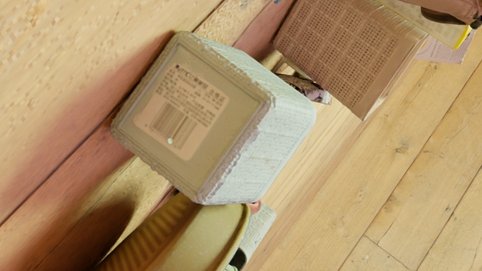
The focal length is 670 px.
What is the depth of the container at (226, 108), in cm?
43.9
